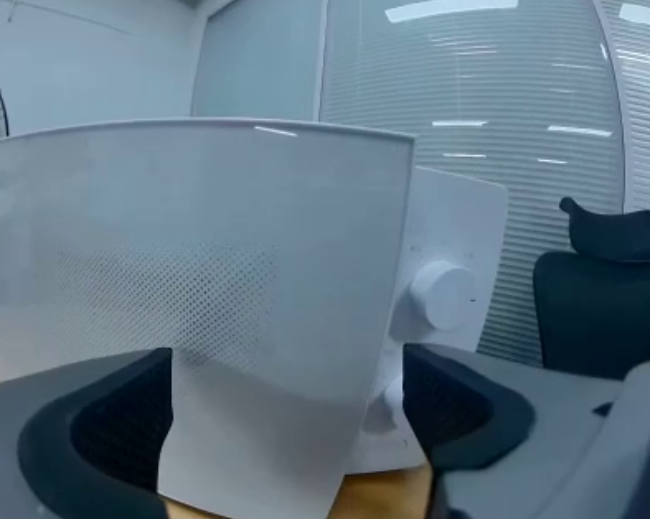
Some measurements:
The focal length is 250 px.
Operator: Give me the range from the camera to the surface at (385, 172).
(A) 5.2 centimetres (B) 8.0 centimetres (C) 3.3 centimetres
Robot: B
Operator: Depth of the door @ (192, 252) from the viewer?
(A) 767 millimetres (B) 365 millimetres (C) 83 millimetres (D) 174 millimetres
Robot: C
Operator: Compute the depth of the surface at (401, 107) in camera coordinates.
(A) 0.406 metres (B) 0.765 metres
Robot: B
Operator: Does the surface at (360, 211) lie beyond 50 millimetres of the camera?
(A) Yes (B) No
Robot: A
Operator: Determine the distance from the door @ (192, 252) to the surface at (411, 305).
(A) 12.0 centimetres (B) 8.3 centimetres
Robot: A
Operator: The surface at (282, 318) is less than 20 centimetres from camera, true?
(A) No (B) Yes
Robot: B
